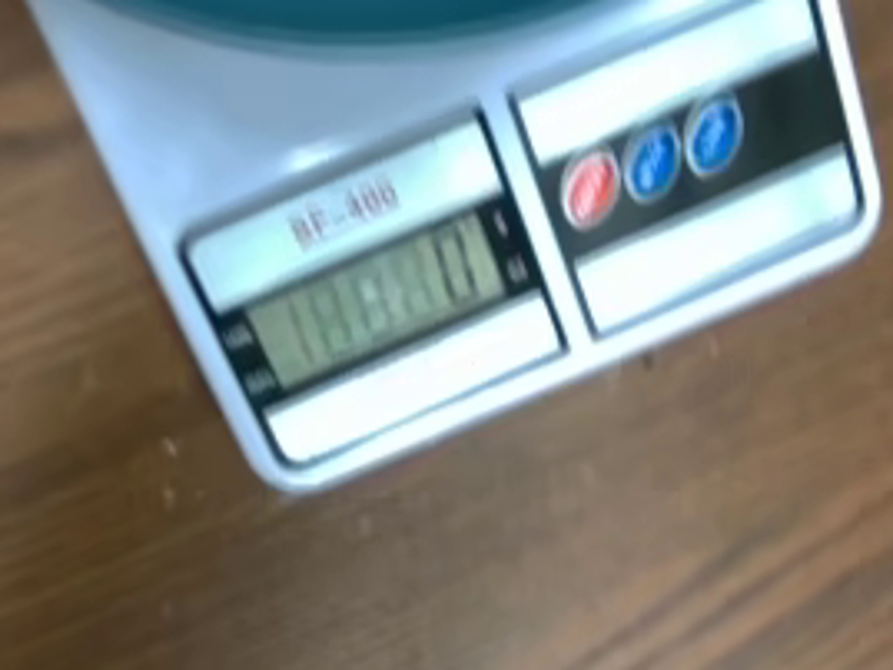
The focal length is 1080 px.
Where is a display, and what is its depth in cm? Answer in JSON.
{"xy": [416, 283], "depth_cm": 22.7}
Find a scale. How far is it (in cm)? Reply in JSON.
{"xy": [453, 217], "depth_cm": 22.4}
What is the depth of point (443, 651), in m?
0.264
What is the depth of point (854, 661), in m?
0.280
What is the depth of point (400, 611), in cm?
26.1
